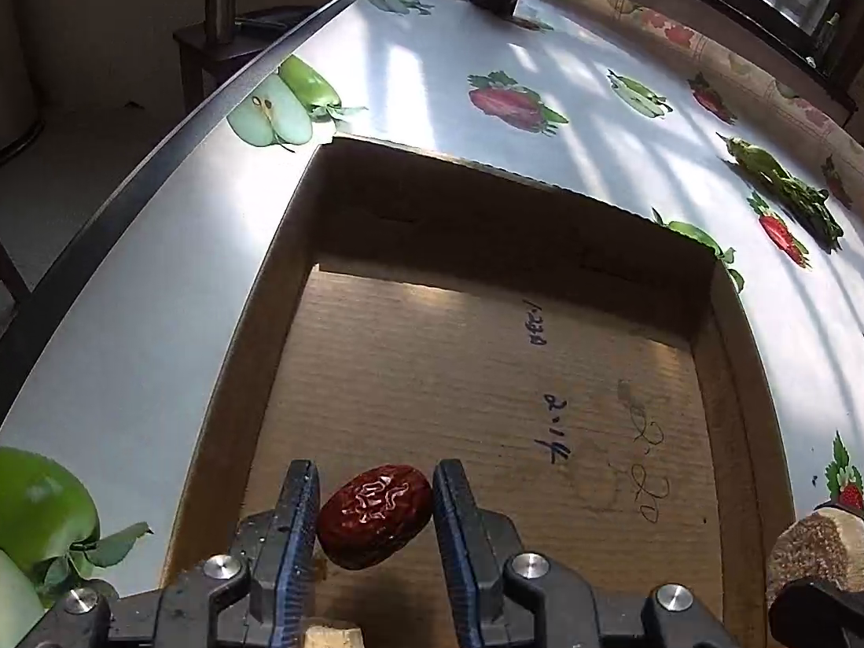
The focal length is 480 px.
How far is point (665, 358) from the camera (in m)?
0.191
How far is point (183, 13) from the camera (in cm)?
104.9
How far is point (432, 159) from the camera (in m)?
0.180
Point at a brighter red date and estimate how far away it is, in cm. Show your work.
Location: (380, 510)
Edge pixels: (324, 550), (426, 478)
Size in the image = sqrt((426 - 324)**2 + (550 - 478)**2) = 125 px
Physical size ~ 3.0 cm
Depth = focal length * physical size / size in the image = 480 * 3.0 / 125 = 11.5 cm
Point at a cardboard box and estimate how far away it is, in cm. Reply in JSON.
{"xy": [437, 308], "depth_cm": 18.3}
